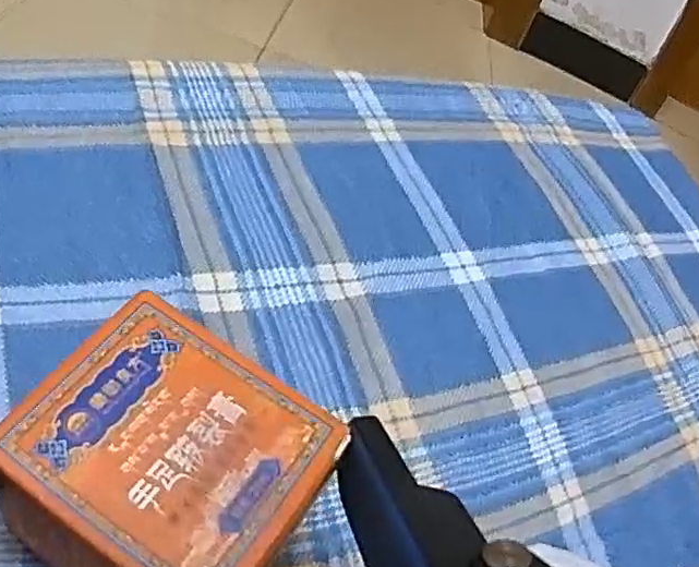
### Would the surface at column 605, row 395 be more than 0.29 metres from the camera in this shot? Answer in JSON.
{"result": false}

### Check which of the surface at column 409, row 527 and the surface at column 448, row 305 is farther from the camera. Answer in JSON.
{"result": "surface at column 448, row 305"}

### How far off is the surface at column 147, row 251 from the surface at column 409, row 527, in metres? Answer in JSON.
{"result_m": 0.12}

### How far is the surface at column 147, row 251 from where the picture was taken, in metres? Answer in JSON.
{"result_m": 0.19}

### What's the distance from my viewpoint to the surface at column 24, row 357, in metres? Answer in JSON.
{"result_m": 0.15}

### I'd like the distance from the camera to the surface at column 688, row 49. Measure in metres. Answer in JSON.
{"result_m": 1.57}

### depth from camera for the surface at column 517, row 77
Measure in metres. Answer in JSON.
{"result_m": 1.56}

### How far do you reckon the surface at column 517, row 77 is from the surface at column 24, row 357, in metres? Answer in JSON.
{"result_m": 1.58}

